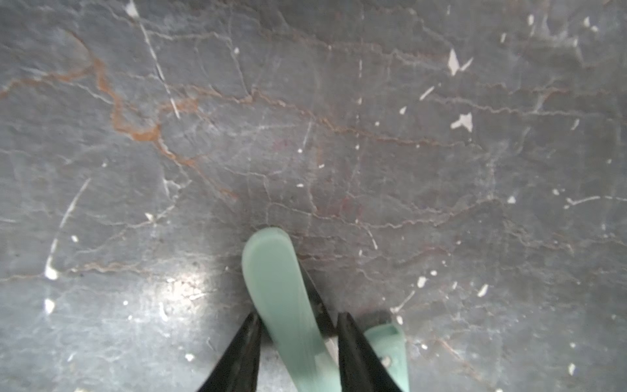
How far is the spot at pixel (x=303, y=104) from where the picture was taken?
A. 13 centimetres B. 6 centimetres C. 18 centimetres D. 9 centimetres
D. 9 centimetres

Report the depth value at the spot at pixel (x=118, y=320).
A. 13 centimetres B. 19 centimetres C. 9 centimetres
C. 9 centimetres

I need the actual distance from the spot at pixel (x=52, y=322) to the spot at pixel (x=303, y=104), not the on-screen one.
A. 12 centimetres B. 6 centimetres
A. 12 centimetres

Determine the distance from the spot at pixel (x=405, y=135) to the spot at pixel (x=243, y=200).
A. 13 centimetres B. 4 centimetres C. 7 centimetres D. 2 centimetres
C. 7 centimetres

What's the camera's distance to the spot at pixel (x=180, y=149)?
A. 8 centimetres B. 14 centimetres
A. 8 centimetres

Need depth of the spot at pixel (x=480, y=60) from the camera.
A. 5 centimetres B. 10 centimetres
B. 10 centimetres

